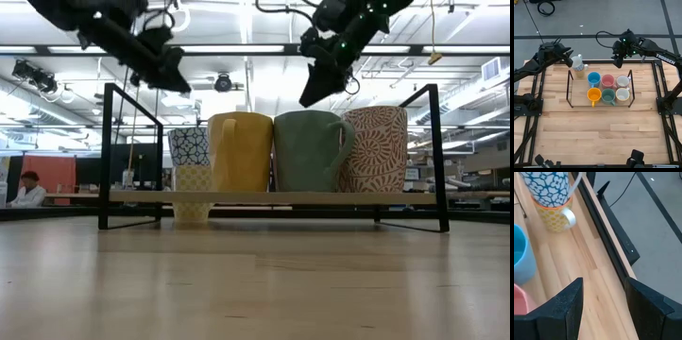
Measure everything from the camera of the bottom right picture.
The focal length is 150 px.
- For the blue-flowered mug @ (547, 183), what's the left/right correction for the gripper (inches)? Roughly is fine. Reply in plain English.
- 3 inches to the left to line up with the blue-flowered mug @ (547, 183).
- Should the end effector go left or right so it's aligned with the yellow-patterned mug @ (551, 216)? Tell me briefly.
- Left, as far as I can tell.
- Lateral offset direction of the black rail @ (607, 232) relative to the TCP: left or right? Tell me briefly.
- Right, judging by the image.
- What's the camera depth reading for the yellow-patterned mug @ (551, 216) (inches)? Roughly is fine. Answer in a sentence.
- I'd say 12 inches.
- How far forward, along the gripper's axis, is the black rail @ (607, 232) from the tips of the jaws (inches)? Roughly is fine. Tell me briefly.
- Approx. 12 inches.
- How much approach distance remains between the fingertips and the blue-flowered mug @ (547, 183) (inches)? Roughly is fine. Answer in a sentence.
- I'd say 7 inches.
